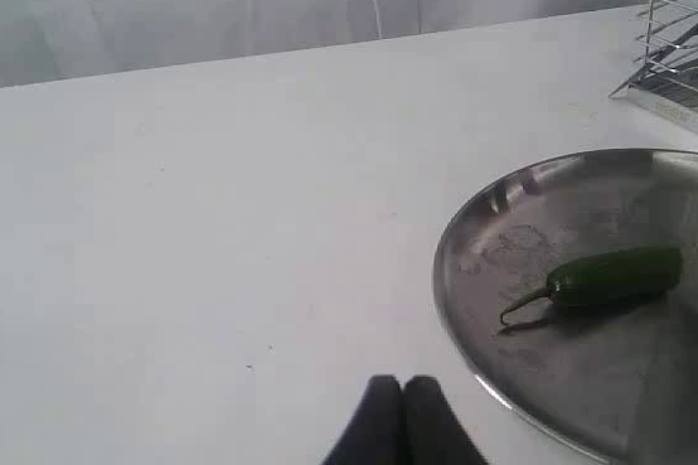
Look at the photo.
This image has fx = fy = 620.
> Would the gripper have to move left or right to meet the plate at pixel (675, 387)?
right
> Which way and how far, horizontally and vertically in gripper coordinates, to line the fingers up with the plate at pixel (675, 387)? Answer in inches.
right: 5.0, down: 3.4
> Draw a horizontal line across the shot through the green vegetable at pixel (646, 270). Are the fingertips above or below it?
Below
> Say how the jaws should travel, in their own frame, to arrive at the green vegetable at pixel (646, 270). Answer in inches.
right: 5.2, down: 2.0, forward: 8.1
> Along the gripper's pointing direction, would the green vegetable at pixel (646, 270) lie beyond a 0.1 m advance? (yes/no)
Yes
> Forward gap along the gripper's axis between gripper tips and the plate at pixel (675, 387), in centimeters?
14.8
